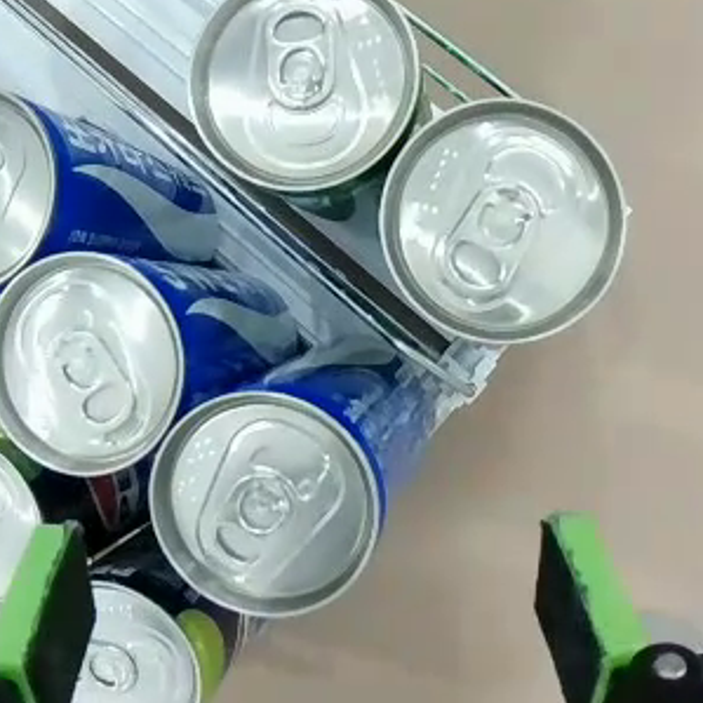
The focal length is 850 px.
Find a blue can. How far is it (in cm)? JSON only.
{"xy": [106, 346], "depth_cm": 19.0}
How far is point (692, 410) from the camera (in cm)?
29.8
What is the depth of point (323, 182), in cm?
18.1
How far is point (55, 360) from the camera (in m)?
0.191
